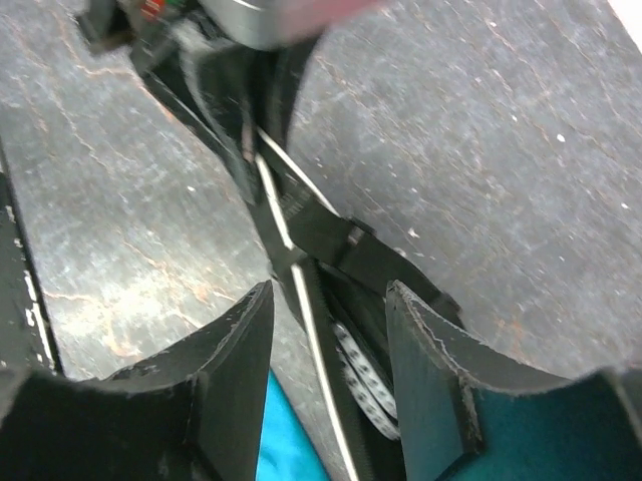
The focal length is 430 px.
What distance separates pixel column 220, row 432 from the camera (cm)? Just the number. 7.1
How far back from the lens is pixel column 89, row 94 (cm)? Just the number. 46.2
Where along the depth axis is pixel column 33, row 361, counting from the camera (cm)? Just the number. 39.5
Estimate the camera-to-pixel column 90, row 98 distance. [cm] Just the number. 46.1
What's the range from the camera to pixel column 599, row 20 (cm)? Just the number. 50.5
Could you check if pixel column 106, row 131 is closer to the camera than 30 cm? Nope
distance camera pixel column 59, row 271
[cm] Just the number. 41.7
